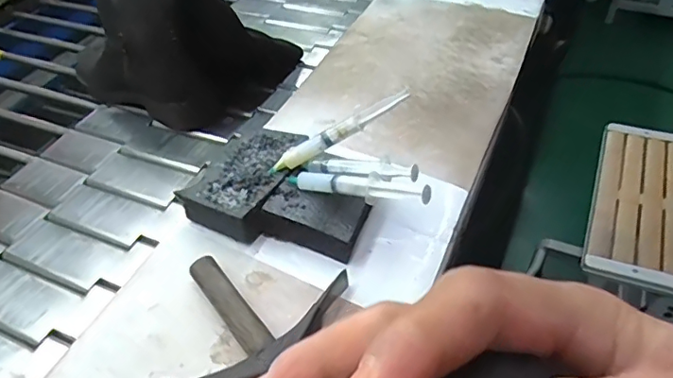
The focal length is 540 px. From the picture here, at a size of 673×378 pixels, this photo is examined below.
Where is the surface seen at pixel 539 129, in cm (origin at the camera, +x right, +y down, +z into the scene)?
(51.1, -14.9, 135.3)

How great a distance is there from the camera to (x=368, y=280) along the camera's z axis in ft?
1.526

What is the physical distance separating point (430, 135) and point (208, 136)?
0.985 feet

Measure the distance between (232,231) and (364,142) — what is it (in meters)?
0.183

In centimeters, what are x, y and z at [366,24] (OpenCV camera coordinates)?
(4.5, -24.7, 80.3)

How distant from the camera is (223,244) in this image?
0.496 m

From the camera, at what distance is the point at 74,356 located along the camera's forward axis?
42.1cm

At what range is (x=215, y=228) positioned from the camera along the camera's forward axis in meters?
0.508

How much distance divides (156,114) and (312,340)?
65.1cm

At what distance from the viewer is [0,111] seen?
79.4cm

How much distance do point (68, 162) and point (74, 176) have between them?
3.2cm

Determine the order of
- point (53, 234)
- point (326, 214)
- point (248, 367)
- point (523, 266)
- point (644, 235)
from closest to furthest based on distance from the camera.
point (248, 367) → point (326, 214) → point (53, 234) → point (644, 235) → point (523, 266)

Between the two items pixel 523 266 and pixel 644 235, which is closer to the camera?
pixel 644 235

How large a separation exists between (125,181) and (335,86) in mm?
288

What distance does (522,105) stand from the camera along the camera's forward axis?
53.33 inches

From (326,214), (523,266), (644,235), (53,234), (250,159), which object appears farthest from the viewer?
(523,266)

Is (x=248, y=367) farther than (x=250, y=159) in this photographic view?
No

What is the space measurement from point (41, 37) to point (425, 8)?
2.168 ft

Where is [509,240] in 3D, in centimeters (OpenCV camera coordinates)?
(44.1, 13.2, 137.2)

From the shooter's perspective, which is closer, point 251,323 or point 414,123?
point 251,323

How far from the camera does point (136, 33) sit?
25.80 inches

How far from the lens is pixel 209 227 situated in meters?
0.511

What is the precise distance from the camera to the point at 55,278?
54.9cm
